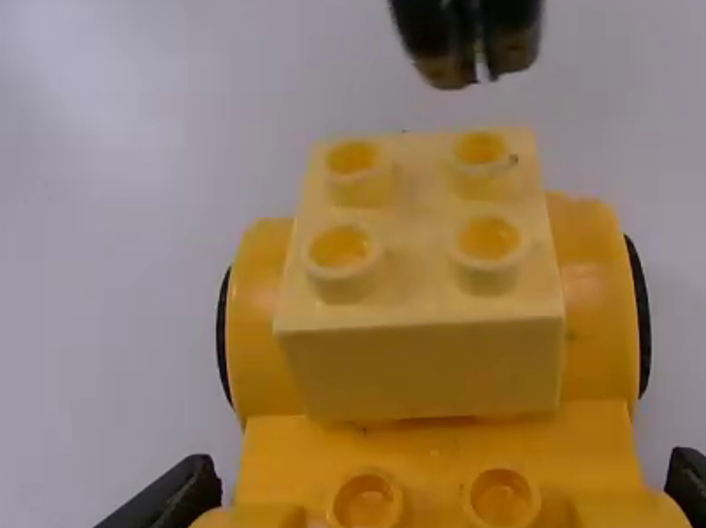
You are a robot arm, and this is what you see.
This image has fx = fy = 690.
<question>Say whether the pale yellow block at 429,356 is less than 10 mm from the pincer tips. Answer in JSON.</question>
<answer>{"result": false}</answer>
